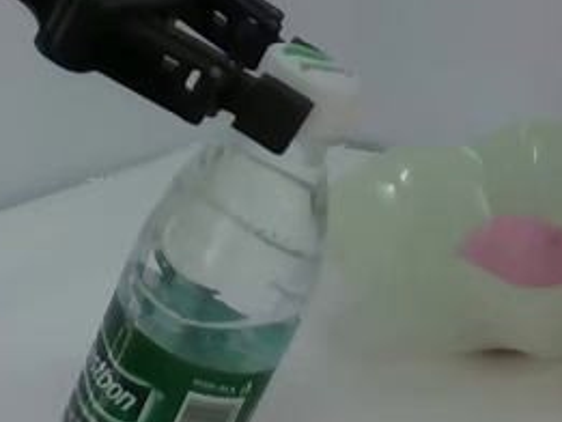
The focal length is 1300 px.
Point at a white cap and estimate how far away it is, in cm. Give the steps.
Location: (306, 69)
Edge pixels: (288, 44), (343, 134)
Apparent size = √((343 - 288)² + (134 - 44)²) = 105 px
True size ≈ 3.3 cm
Distance = focal length × true size / apparent size = 1300 × 3.3 / 105 = 40.9 cm
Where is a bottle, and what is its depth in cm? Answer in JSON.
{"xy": [220, 276], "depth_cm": 40.7}
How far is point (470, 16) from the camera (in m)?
0.803
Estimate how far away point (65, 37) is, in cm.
37.7
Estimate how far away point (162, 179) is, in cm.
95.8
